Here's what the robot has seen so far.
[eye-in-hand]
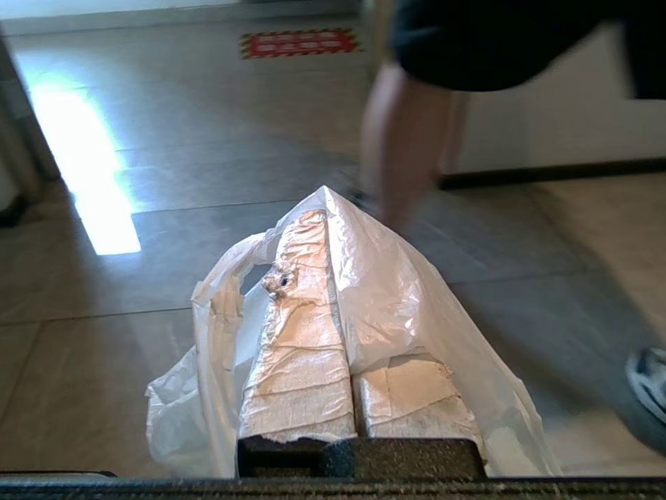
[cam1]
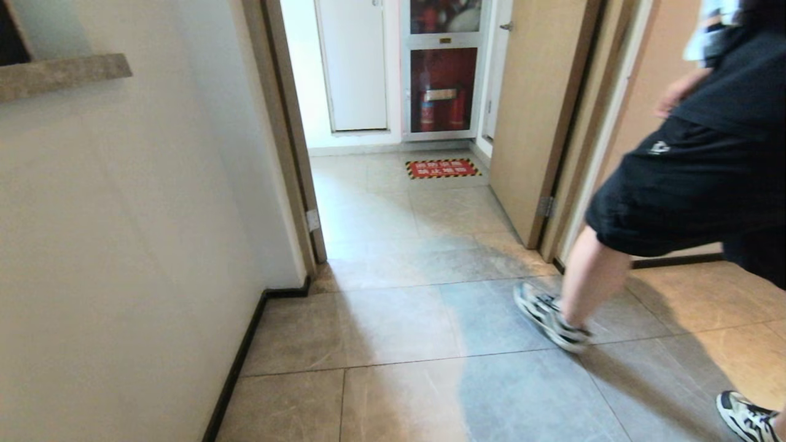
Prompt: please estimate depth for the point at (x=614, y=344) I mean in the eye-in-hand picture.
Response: 36.3 inches.

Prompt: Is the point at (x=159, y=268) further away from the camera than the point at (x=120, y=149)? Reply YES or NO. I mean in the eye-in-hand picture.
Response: NO.

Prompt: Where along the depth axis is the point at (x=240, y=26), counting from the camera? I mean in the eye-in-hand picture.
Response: 98.6 inches.

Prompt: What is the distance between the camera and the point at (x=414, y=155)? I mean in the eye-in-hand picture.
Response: 28.4 inches.

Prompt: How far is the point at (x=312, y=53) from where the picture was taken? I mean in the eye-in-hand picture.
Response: 87.2 inches.

